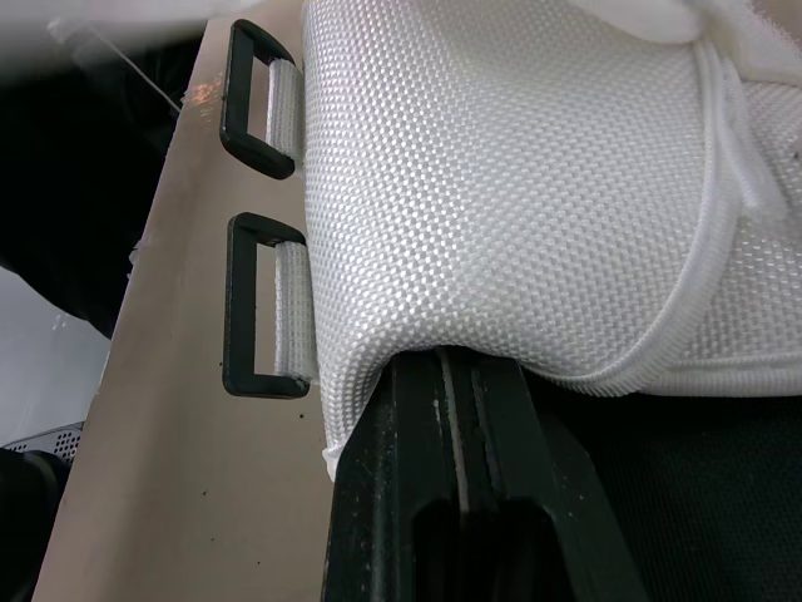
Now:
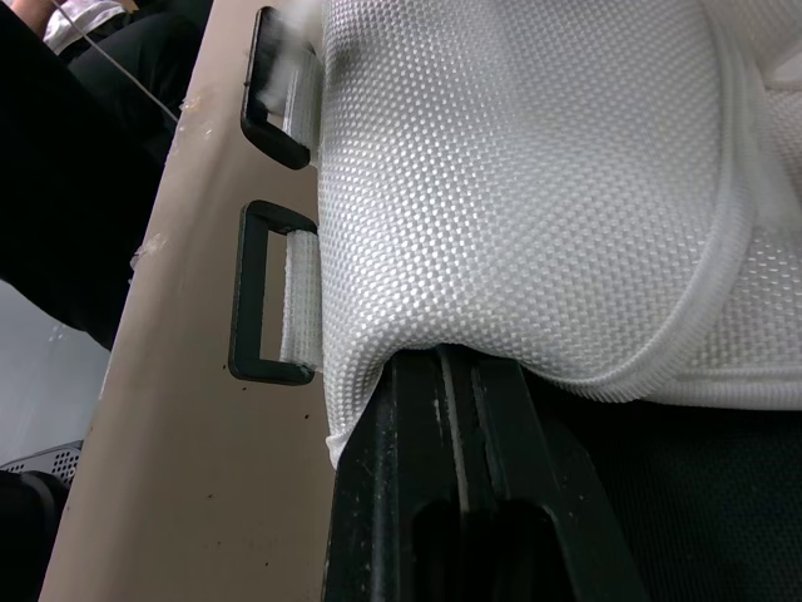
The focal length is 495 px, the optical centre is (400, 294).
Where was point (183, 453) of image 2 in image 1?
[179, 443]
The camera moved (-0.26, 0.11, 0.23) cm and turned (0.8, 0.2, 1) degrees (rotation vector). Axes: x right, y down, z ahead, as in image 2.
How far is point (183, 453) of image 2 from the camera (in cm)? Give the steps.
Same point in image 1: (179, 443)
Lens distortion: small
With the camera's turn undone = (179, 443) rotated by (-0.8, -0.2, -1) degrees = (179, 455)
Shift in x = 179 − 183 = -4 px, too small to triangulate
Depth ≈ 15.8 cm
